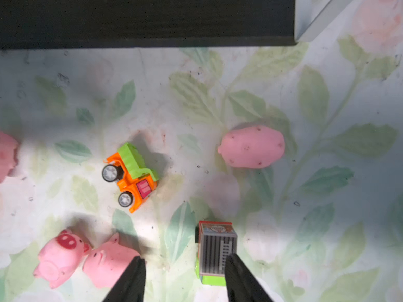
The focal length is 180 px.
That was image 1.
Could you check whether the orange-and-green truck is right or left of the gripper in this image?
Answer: left
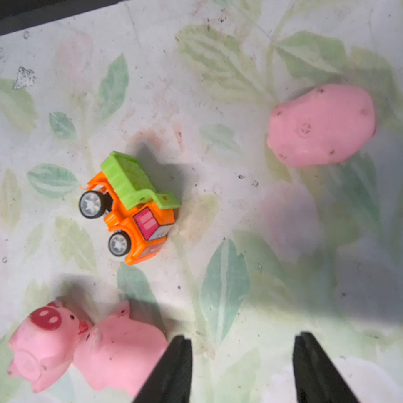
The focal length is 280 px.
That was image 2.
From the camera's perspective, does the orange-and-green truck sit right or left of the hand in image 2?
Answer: left
